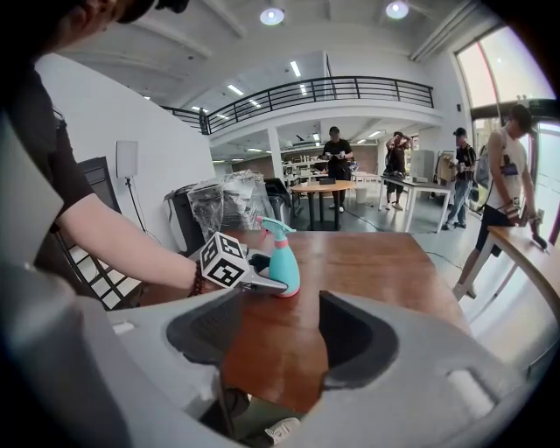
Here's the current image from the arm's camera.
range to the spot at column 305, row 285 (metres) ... 0.3
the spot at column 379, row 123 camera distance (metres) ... 3.2
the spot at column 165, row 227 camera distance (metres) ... 1.4
